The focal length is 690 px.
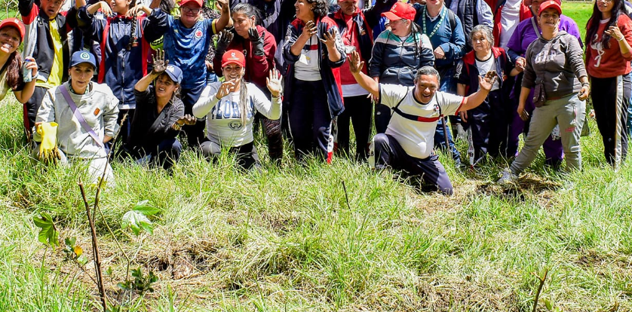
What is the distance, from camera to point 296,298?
12.4ft

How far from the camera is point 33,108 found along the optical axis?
18.4ft

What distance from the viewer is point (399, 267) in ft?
13.4

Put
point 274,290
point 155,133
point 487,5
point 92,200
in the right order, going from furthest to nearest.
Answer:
point 487,5 > point 155,133 > point 92,200 > point 274,290

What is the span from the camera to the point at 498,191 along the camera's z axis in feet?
18.5

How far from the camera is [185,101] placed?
603 centimetres

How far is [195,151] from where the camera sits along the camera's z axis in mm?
5667

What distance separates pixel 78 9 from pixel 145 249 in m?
2.54

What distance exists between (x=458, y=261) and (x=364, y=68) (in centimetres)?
263

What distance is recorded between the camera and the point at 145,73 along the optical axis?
5999 mm

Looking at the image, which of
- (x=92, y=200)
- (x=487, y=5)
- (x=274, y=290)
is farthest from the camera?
(x=487, y=5)

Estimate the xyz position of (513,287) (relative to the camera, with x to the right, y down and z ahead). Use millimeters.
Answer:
(1104, 737, 3927)

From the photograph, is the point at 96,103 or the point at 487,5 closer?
the point at 96,103

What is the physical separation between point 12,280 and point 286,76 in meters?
3.16

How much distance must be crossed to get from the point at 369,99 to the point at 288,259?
2.47 metres

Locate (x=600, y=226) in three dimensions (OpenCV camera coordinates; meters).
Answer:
(1.88, 0.47, 4.65)

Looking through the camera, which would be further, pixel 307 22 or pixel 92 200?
pixel 307 22

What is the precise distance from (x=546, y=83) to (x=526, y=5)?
40.8 inches

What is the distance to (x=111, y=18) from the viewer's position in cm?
589

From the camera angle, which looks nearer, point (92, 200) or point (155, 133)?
point (92, 200)

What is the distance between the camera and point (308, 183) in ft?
17.0

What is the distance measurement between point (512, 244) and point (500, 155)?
2146 millimetres

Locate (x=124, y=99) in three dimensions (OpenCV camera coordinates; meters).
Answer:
(-1.68, -0.50, 5.94)
